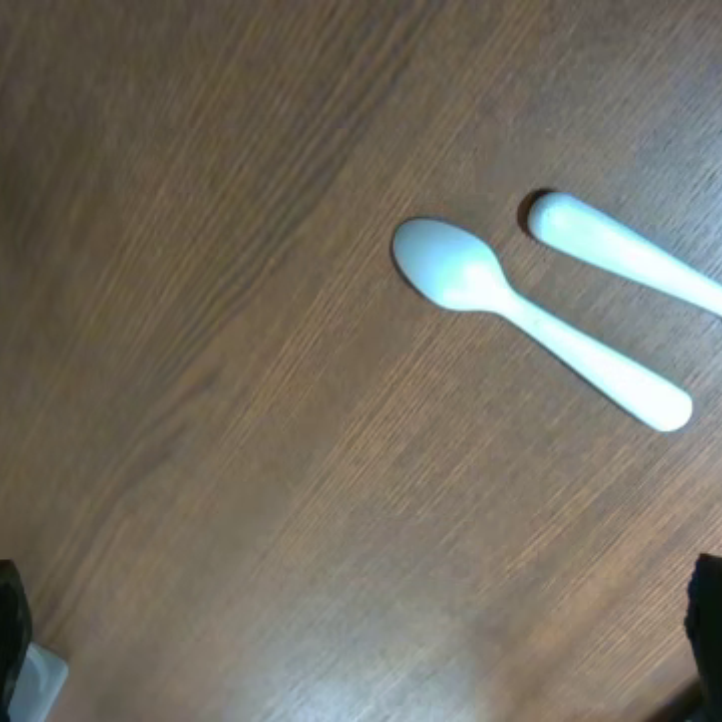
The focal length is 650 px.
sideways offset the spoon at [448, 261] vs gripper 4.5 cm to the right
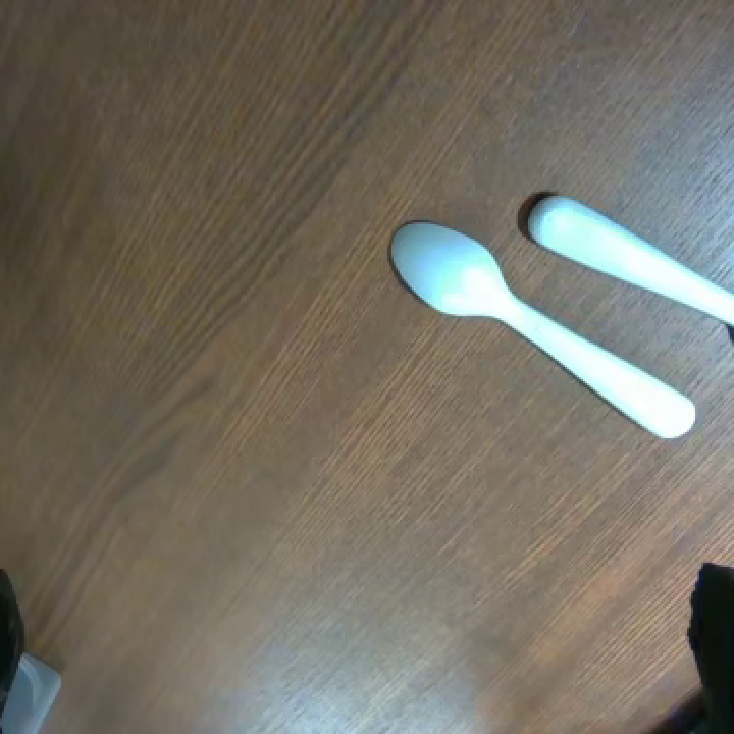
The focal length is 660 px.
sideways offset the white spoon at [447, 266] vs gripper 4.5 cm to the right
